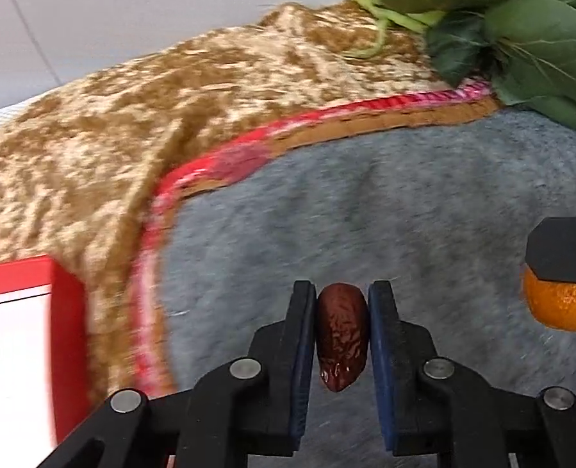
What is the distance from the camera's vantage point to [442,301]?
5.57 inches

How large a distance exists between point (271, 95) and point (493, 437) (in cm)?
18.6

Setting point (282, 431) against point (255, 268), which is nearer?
point (282, 431)

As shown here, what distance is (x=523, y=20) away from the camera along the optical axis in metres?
0.118

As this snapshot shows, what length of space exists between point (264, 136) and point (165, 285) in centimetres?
8.2

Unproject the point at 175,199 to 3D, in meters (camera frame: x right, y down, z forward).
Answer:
(-0.052, -0.015, 0.176)

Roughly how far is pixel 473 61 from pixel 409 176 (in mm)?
66

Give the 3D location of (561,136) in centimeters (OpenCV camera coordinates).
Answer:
(13.0, -4.4, 15.1)

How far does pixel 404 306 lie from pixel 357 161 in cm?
6.6

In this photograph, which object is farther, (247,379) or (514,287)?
(514,287)

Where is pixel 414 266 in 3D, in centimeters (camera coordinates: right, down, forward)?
(4.9, 1.3, 14.8)

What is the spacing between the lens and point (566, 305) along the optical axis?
0.090 m

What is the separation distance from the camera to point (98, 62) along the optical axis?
0.266 metres

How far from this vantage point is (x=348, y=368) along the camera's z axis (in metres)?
0.106

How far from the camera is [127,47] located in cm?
26.2

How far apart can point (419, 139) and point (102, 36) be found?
0.794 feet

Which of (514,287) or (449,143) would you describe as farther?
(449,143)

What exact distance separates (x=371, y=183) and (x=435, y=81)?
9.2 centimetres

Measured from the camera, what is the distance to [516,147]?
16.0cm

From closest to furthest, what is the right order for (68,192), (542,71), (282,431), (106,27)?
(282,431) < (542,71) < (68,192) < (106,27)

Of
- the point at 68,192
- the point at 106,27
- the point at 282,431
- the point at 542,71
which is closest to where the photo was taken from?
the point at 282,431

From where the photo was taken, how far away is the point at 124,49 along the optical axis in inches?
10.31

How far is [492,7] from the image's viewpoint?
131 millimetres
